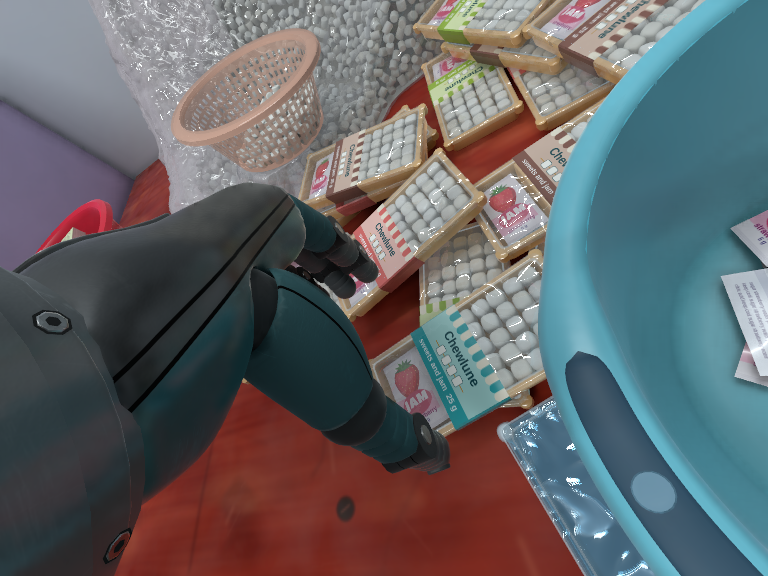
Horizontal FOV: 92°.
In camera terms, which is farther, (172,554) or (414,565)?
(172,554)

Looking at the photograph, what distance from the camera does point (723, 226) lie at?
202 mm

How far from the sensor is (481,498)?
218 mm

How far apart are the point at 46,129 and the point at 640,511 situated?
103.9 centimetres

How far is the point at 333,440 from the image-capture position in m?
0.11

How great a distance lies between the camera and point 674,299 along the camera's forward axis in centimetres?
20.0

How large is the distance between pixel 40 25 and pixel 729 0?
0.88m

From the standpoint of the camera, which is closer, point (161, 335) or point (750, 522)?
point (161, 335)

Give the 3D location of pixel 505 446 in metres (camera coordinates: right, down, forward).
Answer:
(0.073, 0.095, 0.223)

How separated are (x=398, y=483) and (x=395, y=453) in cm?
14.6

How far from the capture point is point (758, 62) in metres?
0.16

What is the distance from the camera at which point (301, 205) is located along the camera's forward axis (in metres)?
0.15

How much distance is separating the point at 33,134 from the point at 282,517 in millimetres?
866

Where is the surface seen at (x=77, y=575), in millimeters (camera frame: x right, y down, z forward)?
(-33, 31, 40)

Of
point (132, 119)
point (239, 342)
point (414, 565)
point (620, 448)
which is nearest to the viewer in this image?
point (239, 342)

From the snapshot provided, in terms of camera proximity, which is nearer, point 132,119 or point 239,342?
point 239,342

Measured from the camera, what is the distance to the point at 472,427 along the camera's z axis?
0.24 metres

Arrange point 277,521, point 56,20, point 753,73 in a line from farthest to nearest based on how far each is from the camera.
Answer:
1. point 56,20
2. point 277,521
3. point 753,73

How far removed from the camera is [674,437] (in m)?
0.16

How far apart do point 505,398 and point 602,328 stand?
98mm

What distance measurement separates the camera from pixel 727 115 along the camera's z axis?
17.3cm

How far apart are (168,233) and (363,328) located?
0.25 metres

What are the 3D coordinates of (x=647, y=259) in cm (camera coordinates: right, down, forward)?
(13.7, -1.5, 19.4)
